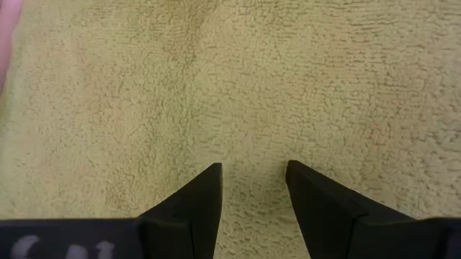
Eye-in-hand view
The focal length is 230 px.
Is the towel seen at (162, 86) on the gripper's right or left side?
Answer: Left.
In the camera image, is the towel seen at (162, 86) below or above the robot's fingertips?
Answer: Above.
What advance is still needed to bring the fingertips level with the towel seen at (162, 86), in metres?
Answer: 0.036 m.
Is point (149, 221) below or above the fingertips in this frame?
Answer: Below.
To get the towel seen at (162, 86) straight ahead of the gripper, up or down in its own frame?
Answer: Up.
